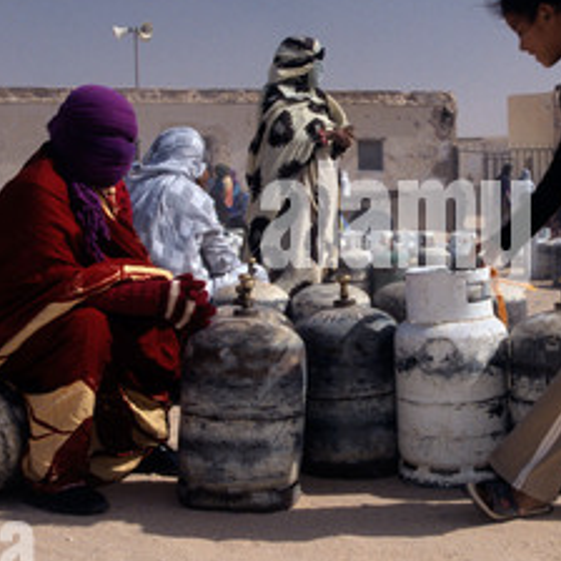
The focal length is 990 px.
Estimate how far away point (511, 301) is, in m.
6.078
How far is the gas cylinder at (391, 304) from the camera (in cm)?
595.3
